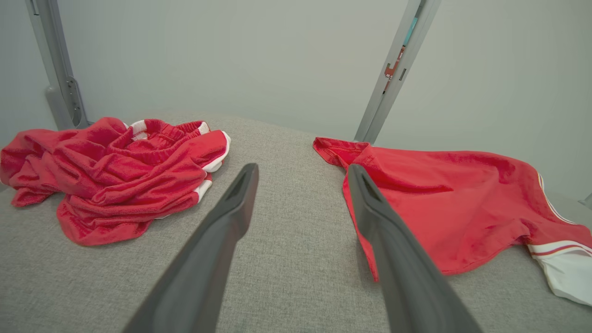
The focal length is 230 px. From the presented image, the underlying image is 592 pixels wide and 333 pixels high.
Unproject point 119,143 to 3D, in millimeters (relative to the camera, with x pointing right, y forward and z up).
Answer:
(-202, 252, 18)

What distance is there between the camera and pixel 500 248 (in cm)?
24.1

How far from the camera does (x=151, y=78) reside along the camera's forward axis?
70.3cm

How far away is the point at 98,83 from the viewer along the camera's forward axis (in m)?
0.72

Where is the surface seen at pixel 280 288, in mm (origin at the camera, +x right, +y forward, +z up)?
(-13, 188, -109)

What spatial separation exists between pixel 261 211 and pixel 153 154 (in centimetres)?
12.6

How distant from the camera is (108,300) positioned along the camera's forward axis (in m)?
0.16

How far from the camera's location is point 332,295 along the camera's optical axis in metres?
0.19

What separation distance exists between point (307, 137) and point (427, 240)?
263mm

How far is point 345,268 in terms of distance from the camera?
0.702 feet

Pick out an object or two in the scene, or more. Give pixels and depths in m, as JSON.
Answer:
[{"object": "garment", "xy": [444, 198], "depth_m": 0.293}]

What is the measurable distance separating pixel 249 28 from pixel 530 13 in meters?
0.76

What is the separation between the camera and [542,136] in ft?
2.42

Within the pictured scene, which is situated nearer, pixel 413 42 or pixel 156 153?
pixel 156 153

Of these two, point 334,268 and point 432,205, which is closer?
point 334,268

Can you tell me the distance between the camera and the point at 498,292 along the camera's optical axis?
227mm

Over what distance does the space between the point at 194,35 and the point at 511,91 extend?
3.167 feet

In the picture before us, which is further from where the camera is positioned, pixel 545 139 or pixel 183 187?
pixel 545 139
